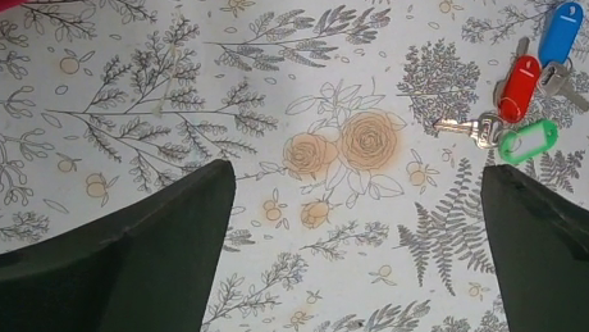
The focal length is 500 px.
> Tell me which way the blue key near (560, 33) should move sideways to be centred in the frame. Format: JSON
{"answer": "left"}
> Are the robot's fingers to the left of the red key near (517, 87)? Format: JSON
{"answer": true}
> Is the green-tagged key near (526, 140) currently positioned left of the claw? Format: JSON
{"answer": false}
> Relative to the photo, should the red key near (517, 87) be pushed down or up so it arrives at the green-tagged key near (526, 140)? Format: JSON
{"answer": "down"}
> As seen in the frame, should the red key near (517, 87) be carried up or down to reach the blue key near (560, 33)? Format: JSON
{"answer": "up"}
